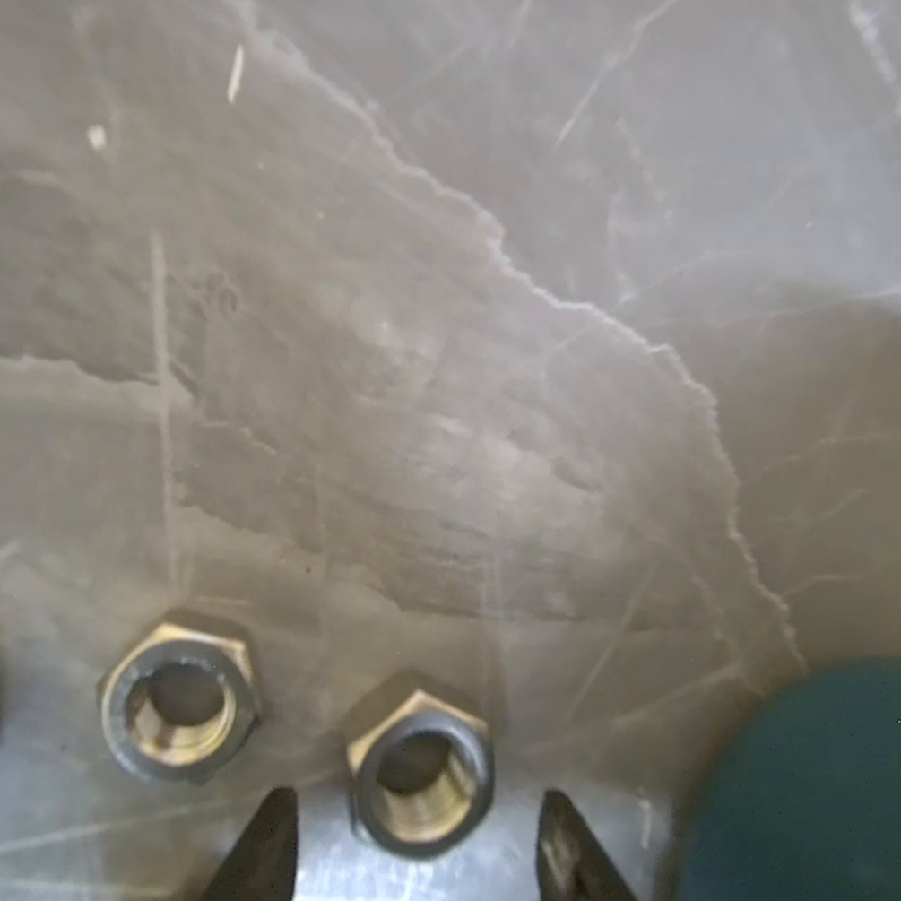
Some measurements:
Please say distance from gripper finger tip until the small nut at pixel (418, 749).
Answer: About 1.4 centimetres.
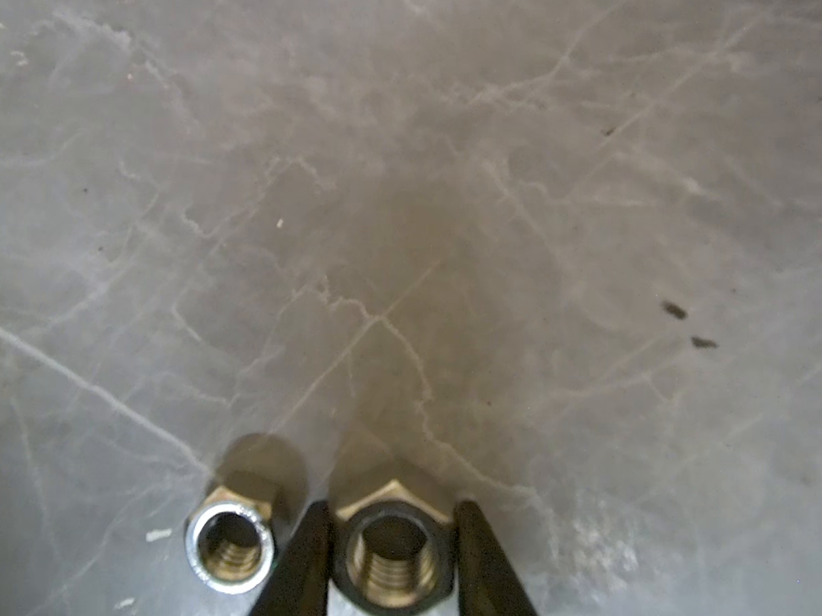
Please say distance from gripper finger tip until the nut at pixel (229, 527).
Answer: About 3.4 centimetres.
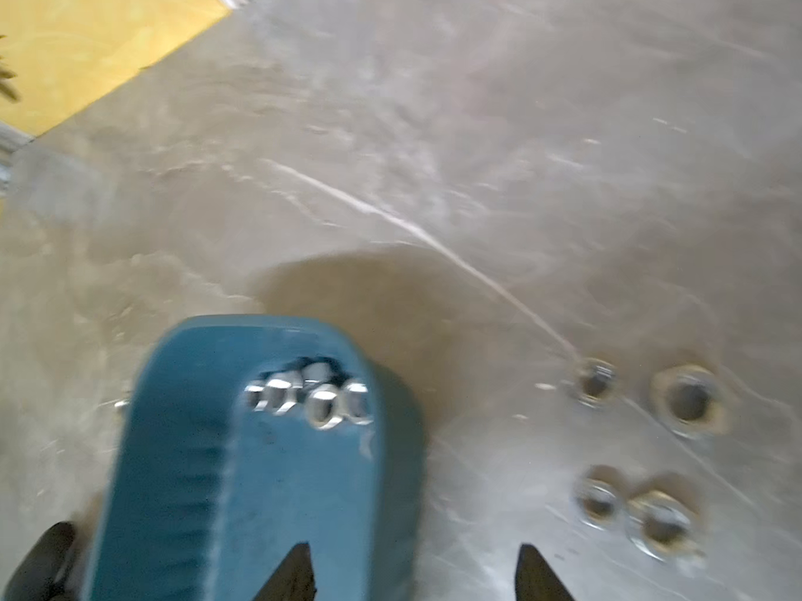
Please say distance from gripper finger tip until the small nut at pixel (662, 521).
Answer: About 11.7 centimetres.
